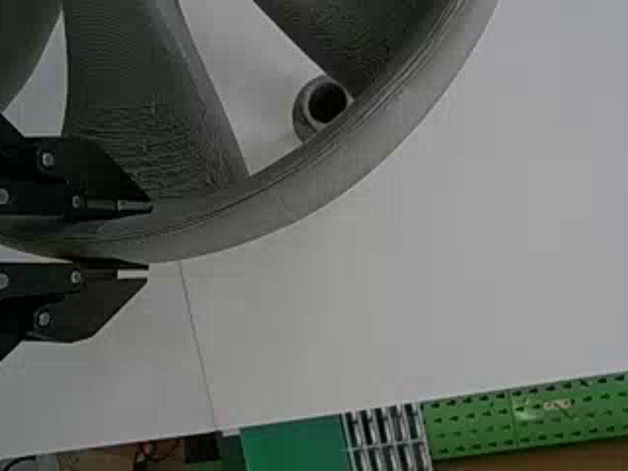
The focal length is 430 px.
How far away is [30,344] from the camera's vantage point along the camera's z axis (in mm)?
499

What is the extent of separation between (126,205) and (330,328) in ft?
1.146

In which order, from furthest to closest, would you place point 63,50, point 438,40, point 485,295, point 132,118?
1. point 63,50
2. point 485,295
3. point 132,118
4. point 438,40

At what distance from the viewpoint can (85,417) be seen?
49.5cm

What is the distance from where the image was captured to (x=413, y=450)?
3.843 ft

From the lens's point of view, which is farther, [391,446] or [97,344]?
[391,446]

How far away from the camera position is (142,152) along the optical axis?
155mm

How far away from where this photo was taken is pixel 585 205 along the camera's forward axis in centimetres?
41.5

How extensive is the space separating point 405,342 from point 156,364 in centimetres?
28.0

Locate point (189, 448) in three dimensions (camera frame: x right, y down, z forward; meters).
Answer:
(-0.303, 0.520, 1.024)

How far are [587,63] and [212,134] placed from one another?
1.370 feet

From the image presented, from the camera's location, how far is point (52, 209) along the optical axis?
112 millimetres

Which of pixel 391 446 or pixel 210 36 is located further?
pixel 391 446

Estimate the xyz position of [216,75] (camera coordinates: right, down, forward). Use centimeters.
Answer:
(-10.4, -17.1, 45.5)

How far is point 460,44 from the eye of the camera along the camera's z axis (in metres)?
0.120

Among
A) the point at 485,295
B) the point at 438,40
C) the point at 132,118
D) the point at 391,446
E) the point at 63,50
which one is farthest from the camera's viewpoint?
the point at 391,446

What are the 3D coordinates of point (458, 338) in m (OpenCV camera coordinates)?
(0.150, 0.107, 0.438)

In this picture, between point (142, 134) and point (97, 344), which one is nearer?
point (142, 134)

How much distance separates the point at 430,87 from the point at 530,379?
0.411 metres

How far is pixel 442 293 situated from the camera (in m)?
0.437

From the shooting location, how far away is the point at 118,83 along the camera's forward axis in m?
0.153

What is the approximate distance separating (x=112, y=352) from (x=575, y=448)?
4.495 feet

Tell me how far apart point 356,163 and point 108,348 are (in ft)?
1.525
